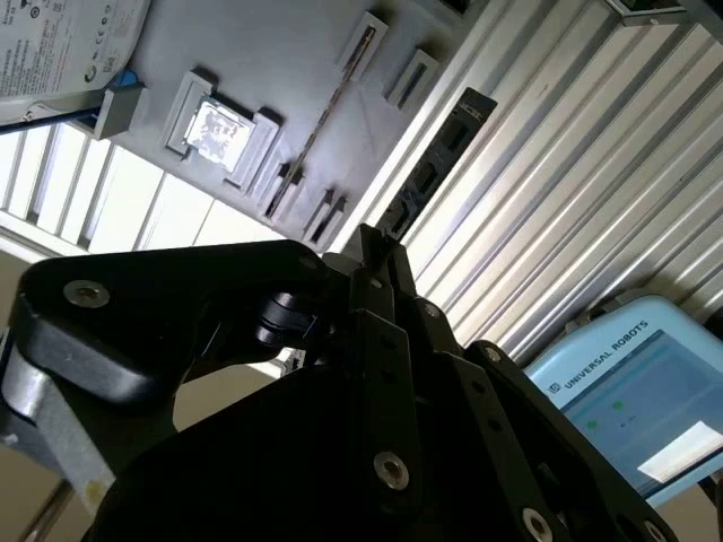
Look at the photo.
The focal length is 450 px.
Input: is pixel (171, 258) more distant from the lens than pixel (89, 122)
Output: No
Input: is pixel (306, 356) more distant from the lens than the ram at (324, 111)
Output: No
Input: is pixel (444, 340) more distant from the lens than pixel (667, 235)
Output: No
Input: is pixel (636, 303) more distant from the lens than pixel (491, 26)
Output: Yes
Input: Quick check: how far is the ram at (324, 111) from pixel (306, 356) in cm?
Output: Roughly 22.3 centimeters
